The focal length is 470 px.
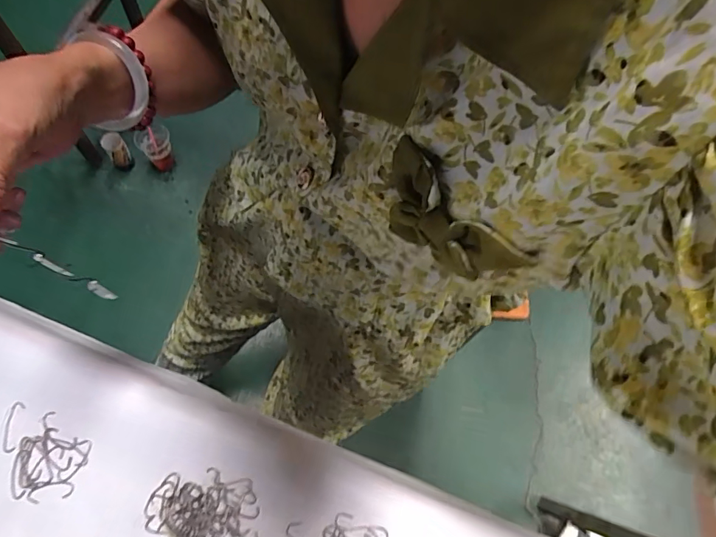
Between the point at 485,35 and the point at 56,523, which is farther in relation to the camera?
the point at 56,523

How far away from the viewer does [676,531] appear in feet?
3.976

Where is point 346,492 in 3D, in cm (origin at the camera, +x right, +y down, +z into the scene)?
(-1.1, 18.9, 39.1)

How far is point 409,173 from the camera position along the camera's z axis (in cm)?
26.0

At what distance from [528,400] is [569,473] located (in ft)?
0.639

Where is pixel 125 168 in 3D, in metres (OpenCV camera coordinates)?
(-0.698, -0.299, 1.348)

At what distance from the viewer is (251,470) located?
1.272ft

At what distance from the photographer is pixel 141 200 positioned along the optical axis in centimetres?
136.0

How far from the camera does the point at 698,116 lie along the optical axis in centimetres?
14.4

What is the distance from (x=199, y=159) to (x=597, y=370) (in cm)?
133.3

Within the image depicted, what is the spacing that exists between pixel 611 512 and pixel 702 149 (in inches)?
52.74

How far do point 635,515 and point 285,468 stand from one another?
119.7cm

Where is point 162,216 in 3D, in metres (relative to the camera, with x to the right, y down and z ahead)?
(-0.583, -0.153, 1.350)

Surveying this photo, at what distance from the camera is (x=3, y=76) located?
0.232m

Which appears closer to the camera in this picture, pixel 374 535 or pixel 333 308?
pixel 374 535

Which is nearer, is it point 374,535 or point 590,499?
point 374,535

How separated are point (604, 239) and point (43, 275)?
5.026ft

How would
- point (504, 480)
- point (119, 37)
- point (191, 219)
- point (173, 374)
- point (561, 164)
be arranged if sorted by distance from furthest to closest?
point (191, 219) > point (504, 480) > point (173, 374) > point (119, 37) > point (561, 164)

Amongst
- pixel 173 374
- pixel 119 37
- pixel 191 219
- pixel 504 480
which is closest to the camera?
pixel 119 37

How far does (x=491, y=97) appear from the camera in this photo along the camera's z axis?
21.1 centimetres

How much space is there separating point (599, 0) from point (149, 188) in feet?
4.600

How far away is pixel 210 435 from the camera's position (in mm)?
399

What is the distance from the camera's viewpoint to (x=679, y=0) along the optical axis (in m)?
0.147
